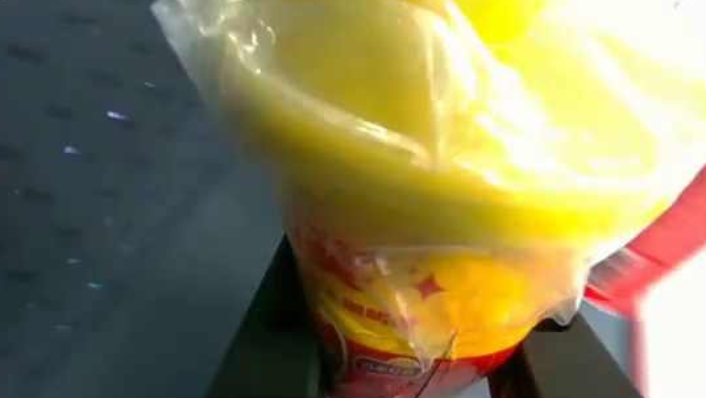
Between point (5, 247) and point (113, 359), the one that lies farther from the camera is point (113, 359).
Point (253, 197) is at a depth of 282 mm.
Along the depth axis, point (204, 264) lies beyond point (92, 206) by 38 mm.
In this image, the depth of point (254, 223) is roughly 268 mm.
